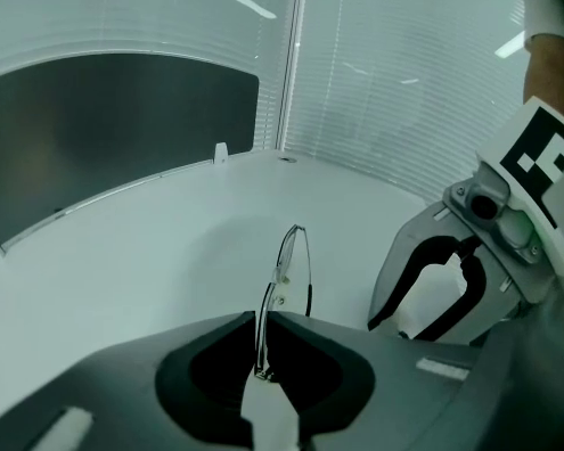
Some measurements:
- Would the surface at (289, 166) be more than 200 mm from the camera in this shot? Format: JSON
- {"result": true}
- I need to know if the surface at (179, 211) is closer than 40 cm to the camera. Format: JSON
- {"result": true}
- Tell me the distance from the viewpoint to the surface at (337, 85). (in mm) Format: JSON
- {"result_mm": 531}
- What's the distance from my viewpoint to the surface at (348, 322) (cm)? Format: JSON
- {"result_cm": 14.9}
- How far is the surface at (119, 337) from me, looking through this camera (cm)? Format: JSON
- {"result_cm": 8.8}
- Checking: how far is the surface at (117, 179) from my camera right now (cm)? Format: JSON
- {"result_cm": 23.6}
